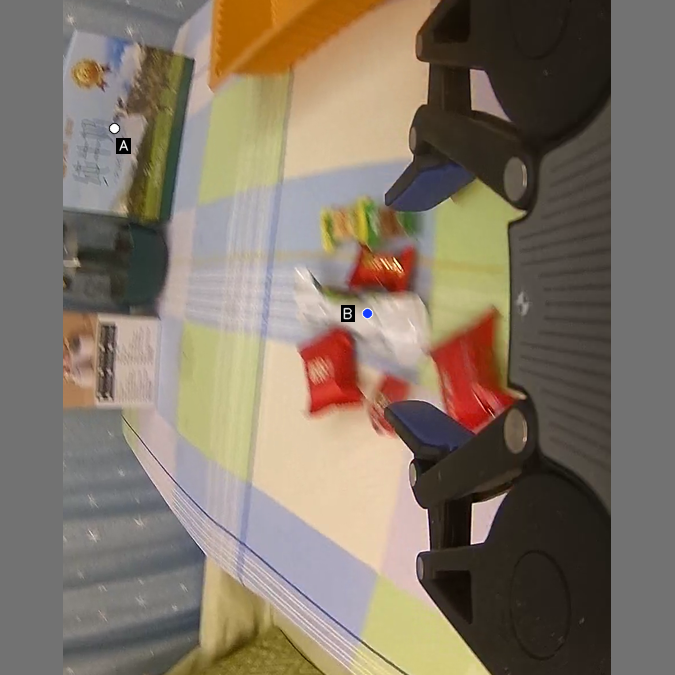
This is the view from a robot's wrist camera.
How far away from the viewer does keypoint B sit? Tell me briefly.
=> Approximately 27.6 cm.
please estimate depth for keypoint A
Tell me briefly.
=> Close to 49.5 cm.
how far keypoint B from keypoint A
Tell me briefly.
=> Around 48.3 cm, point to point.
